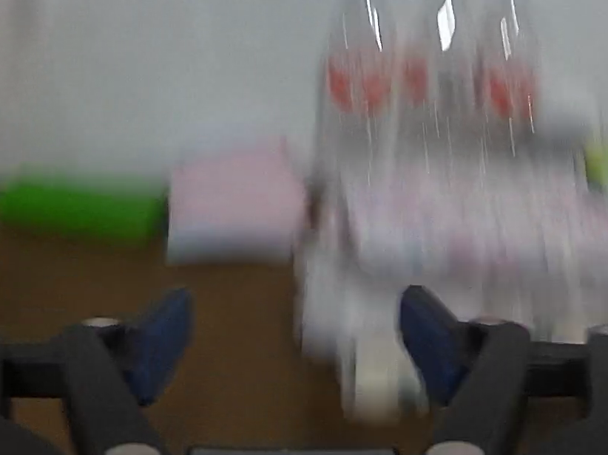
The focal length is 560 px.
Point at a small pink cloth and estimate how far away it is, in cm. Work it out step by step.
Pixel: (239, 203)
Endpoints: (169, 203), (307, 199)
Span in pixels = √((307 − 169)² + (203 − 199)²) = 138 px
Real span ≈ 12.4 cm
Distance = focal length × real span / span in pixels = 560 × 12.4 / 138 = 50.3 cm
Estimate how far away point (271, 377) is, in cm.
32.3
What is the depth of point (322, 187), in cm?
55.9
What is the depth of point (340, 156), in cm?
53.3
